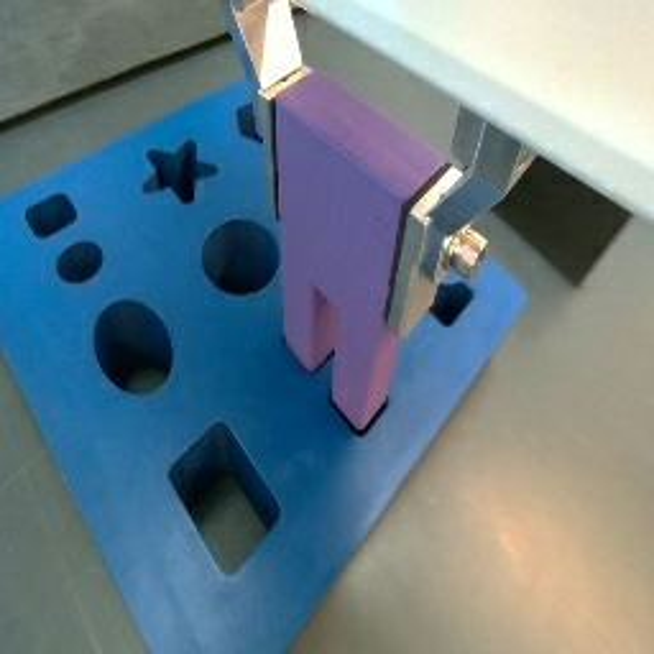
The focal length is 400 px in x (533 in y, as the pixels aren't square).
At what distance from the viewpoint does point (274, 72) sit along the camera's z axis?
0.132 m

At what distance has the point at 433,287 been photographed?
0.132 meters

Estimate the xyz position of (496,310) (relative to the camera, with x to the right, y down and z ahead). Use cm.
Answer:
(10.0, -0.8, 22.5)

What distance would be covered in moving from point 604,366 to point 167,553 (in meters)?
0.293

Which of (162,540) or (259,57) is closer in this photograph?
(259,57)

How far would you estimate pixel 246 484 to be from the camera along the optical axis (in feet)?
0.646

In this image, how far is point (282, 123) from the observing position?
0.428 feet

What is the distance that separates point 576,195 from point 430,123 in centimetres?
15.0

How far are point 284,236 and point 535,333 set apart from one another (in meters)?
0.214

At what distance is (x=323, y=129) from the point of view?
12.1 centimetres

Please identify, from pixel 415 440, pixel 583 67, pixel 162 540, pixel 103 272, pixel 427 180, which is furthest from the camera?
pixel 103 272

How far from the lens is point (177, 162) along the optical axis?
255mm

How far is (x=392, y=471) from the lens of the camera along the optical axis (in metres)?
0.176

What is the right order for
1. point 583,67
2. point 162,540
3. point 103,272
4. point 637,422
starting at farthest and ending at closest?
point 637,422
point 103,272
point 162,540
point 583,67

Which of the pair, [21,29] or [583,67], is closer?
[583,67]

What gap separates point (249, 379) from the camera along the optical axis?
0.187m

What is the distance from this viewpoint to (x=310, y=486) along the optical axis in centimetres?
16.8

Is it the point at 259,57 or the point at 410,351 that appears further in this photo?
the point at 410,351

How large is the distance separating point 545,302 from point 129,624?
30.8 centimetres

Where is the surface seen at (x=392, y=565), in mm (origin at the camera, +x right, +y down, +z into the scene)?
(37, 91, 205)

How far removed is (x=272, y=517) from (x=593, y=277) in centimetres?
29.6

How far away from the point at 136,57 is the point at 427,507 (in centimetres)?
37.1

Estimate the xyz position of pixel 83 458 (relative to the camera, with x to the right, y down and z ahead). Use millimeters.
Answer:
(-96, 39, 161)
